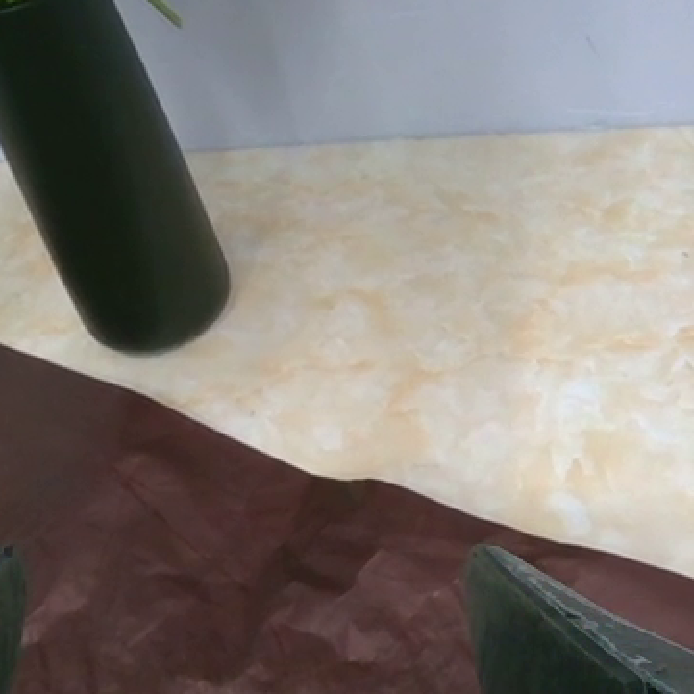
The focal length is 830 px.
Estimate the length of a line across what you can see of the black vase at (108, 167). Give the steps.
True span ~ 8.8 cm
Opposite edges: (27, 203), (175, 138)
Apparent span = sqrt((175 - 27)**2 + (203 - 138)**2) = 162 px
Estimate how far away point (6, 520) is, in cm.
47.1
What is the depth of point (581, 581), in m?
0.36
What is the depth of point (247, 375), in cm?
49.1
